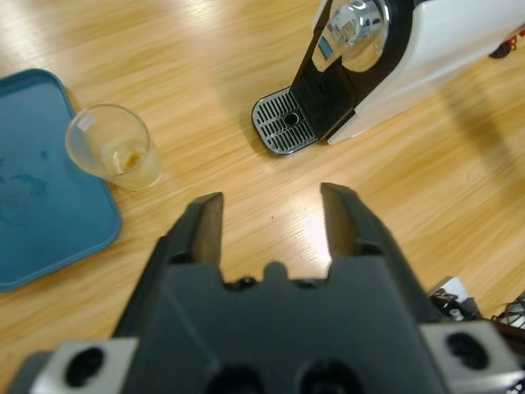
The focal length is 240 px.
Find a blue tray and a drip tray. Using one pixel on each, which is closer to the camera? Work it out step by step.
Blue tray: pixel (59, 213), depth ≈ 28.7 cm
Drip tray: pixel (283, 127), depth ≈ 33.1 cm
Comparison: 28.7 < 33.1
Closer: blue tray
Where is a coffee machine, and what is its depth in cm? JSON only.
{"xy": [378, 55], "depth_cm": 19.6}
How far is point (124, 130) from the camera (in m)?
0.281
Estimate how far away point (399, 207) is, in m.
0.380
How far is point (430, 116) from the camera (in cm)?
41.1
